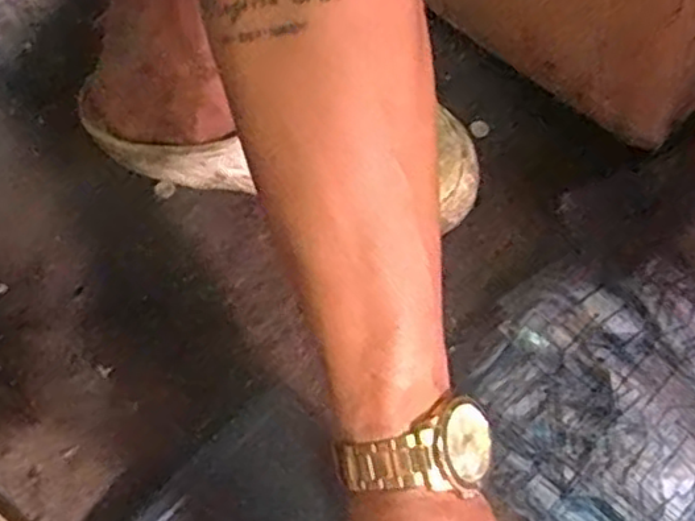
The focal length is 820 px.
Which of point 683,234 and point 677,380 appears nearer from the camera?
point 677,380

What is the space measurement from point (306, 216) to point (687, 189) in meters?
0.34

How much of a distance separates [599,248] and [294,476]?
24.6cm

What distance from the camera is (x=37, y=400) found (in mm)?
516

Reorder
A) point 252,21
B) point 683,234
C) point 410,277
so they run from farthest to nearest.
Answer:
point 683,234 > point 410,277 > point 252,21

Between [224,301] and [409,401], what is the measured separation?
0.23 metres

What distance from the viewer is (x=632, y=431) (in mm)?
478

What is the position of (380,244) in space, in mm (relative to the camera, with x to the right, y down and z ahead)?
(14, -6, 332)

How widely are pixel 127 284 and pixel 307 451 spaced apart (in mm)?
173

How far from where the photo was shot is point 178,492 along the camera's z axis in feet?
1.59

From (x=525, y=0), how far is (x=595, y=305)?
7.69 inches

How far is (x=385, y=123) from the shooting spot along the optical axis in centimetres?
31.5

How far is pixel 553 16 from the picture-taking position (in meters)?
0.50

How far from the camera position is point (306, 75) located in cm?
30.7

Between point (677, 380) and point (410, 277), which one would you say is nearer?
point (410, 277)

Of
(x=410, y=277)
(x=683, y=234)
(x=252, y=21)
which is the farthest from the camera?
(x=683, y=234)

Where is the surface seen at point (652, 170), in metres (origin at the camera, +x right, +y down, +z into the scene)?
(0.215, -0.063, 0.573)

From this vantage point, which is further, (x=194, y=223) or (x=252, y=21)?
(x=194, y=223)

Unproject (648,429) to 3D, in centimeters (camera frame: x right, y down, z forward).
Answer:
(17.7, 9.9, 47.7)

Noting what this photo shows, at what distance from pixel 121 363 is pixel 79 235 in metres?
0.10

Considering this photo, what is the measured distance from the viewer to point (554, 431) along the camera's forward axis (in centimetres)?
48.2

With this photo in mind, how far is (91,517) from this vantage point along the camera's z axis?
478 millimetres

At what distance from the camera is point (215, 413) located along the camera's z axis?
511 millimetres
